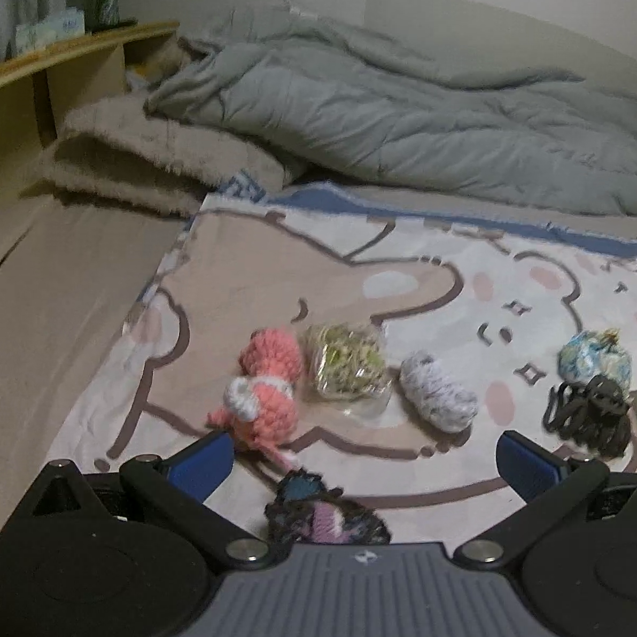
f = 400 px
Depth to the grey-white yarn roll at pixel [444, 403], please.
Answer:
Approx. 12.5 in
How wide must the gripper open to fit around the grey-white yarn roll at pixel [444, 403]?
Answer:
Approx. 1.6 in
